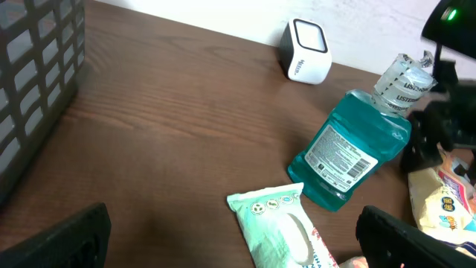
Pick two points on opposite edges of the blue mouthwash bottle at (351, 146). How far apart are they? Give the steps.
Physical size ≈ 18.2 cm
Endpoints: (308, 196), (431, 55)
Size in pixels = sqrt((431 - 308)^2 + (196 - 55)^2) = 187 px
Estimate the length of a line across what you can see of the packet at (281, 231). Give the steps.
Physical size ≈ 6.1 cm
Endpoints: (248, 246), (309, 220)
Size in pixels = sqrt((309 - 248)^2 + (246 - 220)^2) = 66 px
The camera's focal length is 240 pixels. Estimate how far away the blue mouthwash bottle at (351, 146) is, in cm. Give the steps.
Depth = focal length * physical size / size in pixels = 240 * 18.2 / 187 = 23.4 cm
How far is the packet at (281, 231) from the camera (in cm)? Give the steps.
Depth = focal length * physical size / size in pixels = 240 * 6.1 / 66 = 22.2 cm
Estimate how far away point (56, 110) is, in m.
0.236
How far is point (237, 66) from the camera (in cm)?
46.8
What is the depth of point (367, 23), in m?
0.568
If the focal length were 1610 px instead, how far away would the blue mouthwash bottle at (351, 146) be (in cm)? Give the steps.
Depth = focal length * physical size / size in pixels = 1610 * 18.2 / 187 = 156.7 cm
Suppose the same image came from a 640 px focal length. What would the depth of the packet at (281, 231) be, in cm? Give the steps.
Depth = focal length * physical size / size in pixels = 640 * 6.1 / 66 = 59.2 cm
